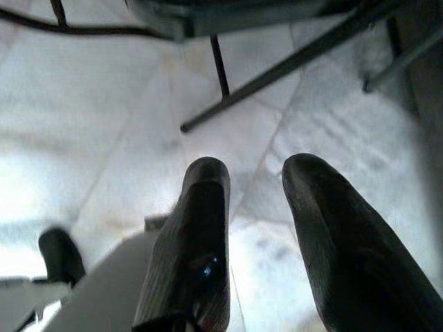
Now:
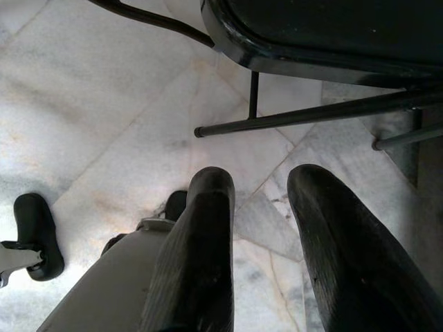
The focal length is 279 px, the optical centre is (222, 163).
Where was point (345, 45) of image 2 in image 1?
out of view
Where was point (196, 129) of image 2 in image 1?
[181, 126]
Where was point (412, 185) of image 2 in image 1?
[416, 116]
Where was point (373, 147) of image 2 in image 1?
[365, 90]
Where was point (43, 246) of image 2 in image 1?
[72, 277]
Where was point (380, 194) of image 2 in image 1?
[385, 136]
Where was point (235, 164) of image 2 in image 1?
[230, 148]
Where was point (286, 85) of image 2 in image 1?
[257, 56]
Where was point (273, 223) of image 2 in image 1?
[284, 195]
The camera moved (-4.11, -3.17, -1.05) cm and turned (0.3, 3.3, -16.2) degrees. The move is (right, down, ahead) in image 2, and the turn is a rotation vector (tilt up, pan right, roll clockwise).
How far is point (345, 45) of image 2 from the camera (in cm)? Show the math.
In image 1: out of view, so can't triangulate
Depth ≈ 25.5 cm
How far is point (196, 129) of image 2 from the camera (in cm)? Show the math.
In image 1: (181, 126)
Lens distortion: small
Without the rotation = (181, 126) rotated by (-0.3, -3.3, 16.2) degrees = (177, 115)
Parallax in x = 177 - 196 = -19 px
Pixels from centre = 177 - 222 = -45 px
Depth = (focal length · move right - pixels from centre · move ahead) / parallax = (279 · (-4.11) - (-45) · (-1.05)) / (-19) = (-1146.69 - 47.25) / (-19) = -1193.94 / (-19) = 62.8 cm
